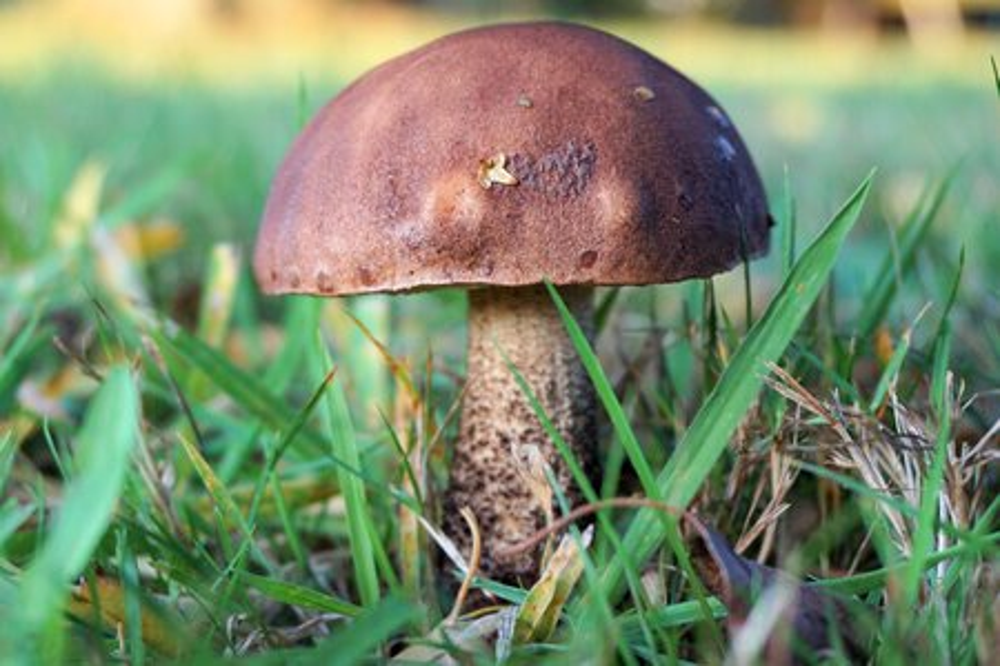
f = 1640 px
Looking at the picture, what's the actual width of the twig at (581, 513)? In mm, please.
2 mm
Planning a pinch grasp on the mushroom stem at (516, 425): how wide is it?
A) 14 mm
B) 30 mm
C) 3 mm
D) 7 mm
B
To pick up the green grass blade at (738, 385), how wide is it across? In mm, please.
7 mm
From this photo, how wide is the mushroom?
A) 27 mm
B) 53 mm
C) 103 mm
C
